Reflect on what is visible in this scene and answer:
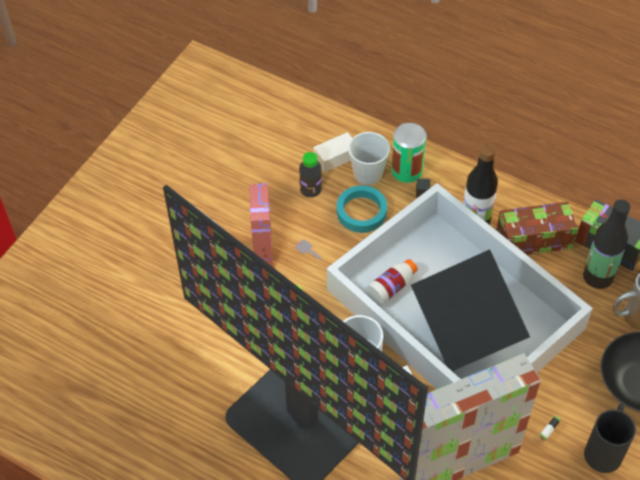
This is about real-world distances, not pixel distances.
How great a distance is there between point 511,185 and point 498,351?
40.0 centimetres

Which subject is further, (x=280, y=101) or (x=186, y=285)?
(x=280, y=101)

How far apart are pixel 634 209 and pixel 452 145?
52.6 centimetres

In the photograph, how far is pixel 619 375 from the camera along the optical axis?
7.166ft

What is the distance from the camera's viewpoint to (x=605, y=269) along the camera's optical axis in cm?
224.2

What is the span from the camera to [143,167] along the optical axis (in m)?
2.481

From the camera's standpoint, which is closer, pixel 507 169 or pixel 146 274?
pixel 146 274

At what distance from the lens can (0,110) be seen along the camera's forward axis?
3.399m

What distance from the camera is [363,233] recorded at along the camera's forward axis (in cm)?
237.9

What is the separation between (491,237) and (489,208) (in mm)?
62

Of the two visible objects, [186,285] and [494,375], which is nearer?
[494,375]

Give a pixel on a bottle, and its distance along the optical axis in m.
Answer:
[607,248], 2.188 m

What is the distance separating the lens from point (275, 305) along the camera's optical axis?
72.03 inches

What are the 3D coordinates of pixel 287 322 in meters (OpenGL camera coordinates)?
(-0.051, -0.128, -1.839)

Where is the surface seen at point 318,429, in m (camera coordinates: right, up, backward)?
(-0.003, -0.340, -2.121)

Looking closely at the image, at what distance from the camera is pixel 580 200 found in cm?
319.7

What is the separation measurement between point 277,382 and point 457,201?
51.0cm

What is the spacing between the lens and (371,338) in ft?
7.297
